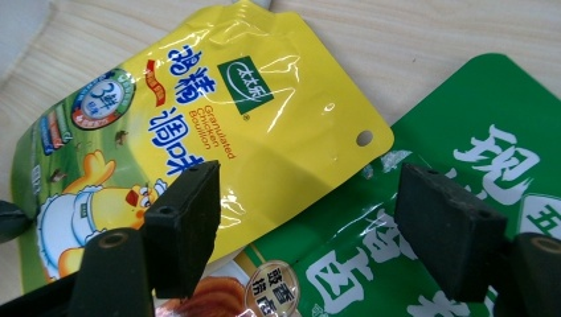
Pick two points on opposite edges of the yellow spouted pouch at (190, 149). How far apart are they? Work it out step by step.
Physical span ≈ 19.7 cm
Edge pixels: (23, 258), (332, 57)
Span in the image = √((332 − 23)² + (258 − 57)²) = 369 px
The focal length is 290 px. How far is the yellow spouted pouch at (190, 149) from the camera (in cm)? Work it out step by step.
Depth = focal length × physical span / span in the image = 290 × 19.7 / 369 = 15.5 cm
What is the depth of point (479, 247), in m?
0.063
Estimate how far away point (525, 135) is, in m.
0.110
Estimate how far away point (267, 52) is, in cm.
15.7
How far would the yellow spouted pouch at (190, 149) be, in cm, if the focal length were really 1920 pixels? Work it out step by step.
Depth = focal length × physical span / span in the image = 1920 × 19.7 / 369 = 102.5 cm
